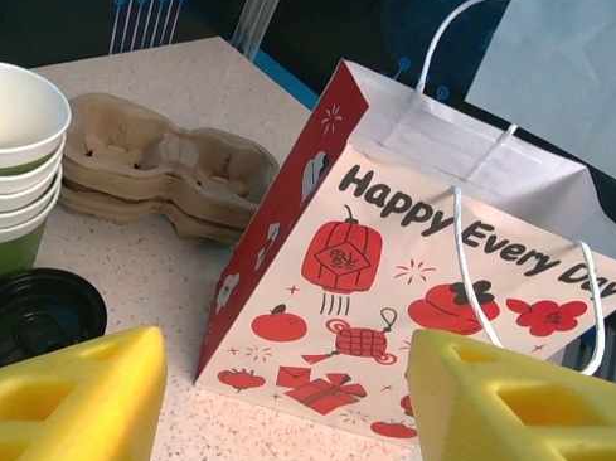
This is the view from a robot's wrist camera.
- L/R offset from the fingertips to the white paper at pixel (583, 63): 14.1 cm to the right
- in-hand camera vertical offset from the gripper's centerline to the white paper at pixel (583, 63): 1.4 cm up
- the white paper at pixel (583, 63) forward offset from the gripper tips along the gripper's axis: 16.6 cm
